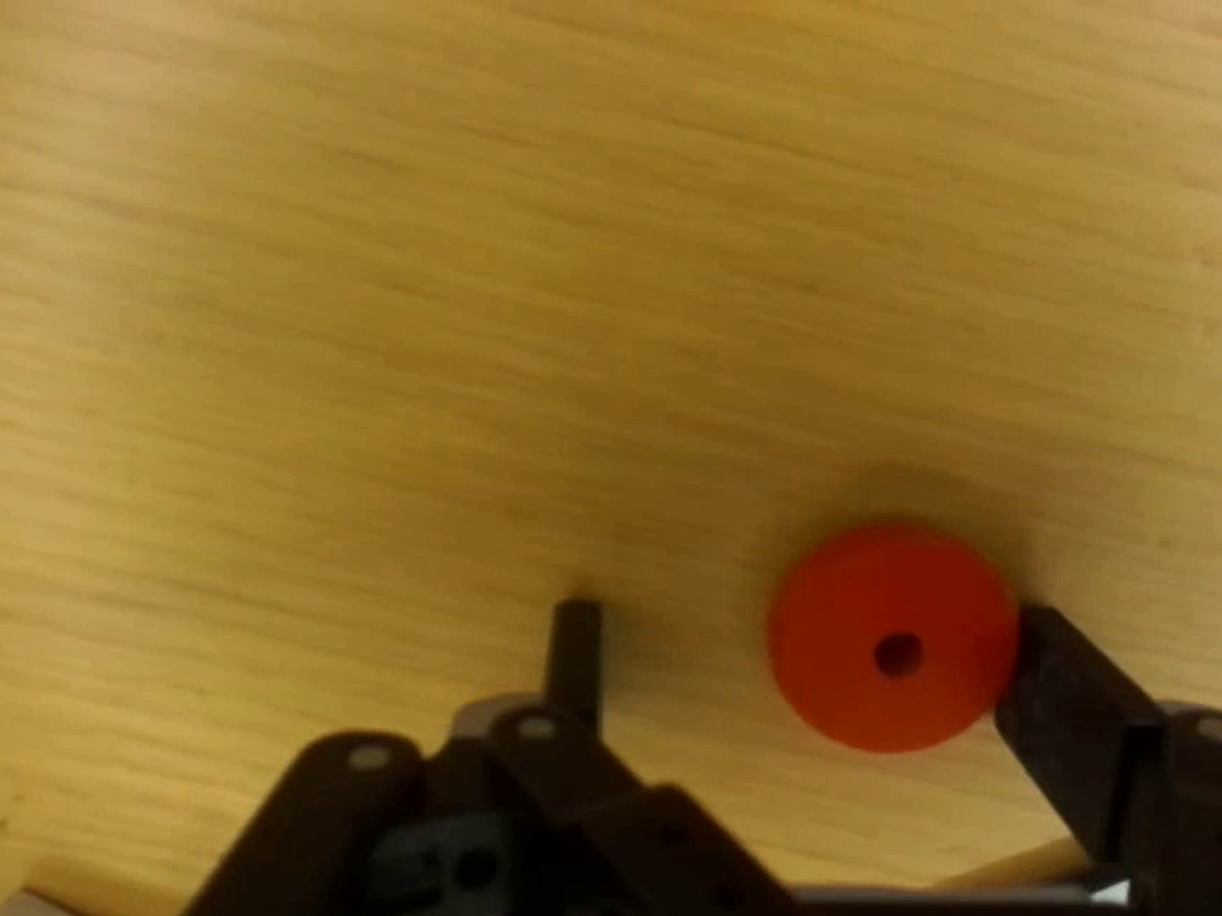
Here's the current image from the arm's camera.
Looking at this photo, what's the depth of the orange disc at pixel x=896, y=607 in centimeters?
Answer: 15.4
To grasp the orange disc at pixel x=896, y=607, what opening width is needed in centimeters?
Answer: 3.7
